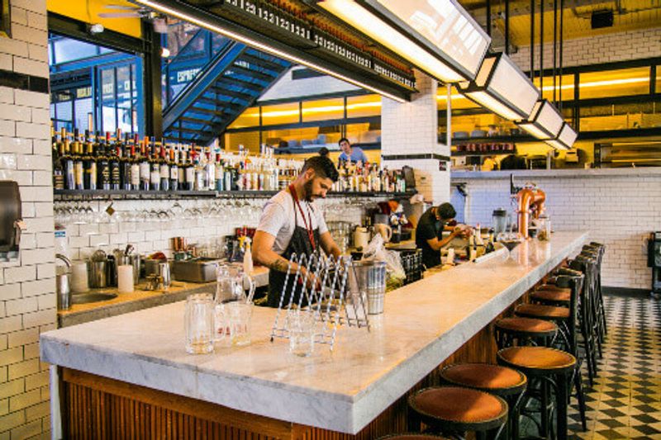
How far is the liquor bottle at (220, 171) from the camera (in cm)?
494.5
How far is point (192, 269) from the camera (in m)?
4.332
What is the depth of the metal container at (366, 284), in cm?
235.0
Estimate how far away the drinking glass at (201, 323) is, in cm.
188.9
